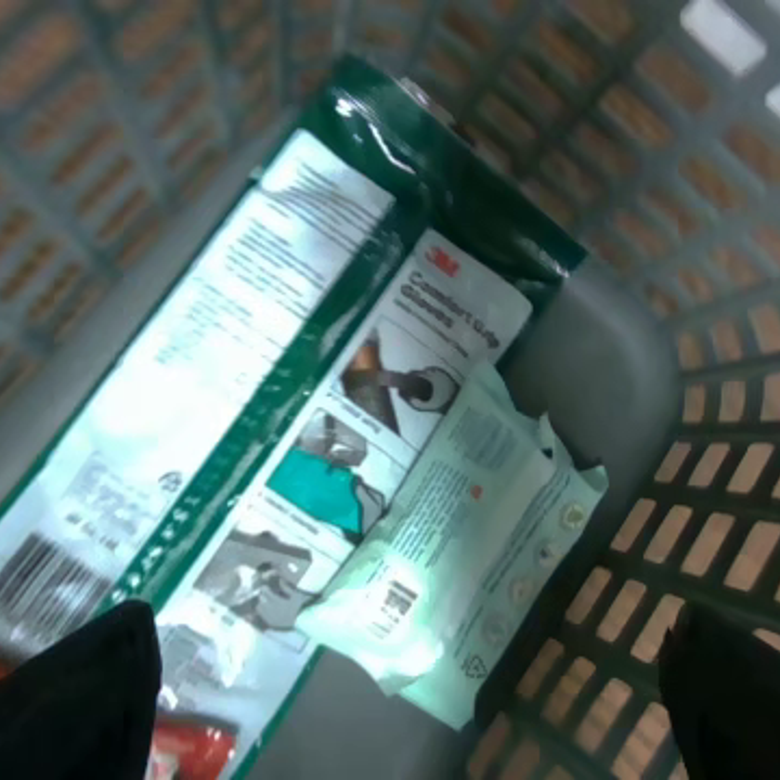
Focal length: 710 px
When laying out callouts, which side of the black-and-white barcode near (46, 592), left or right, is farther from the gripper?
Left.
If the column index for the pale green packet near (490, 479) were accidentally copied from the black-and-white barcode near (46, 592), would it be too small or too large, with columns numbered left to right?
Too small.
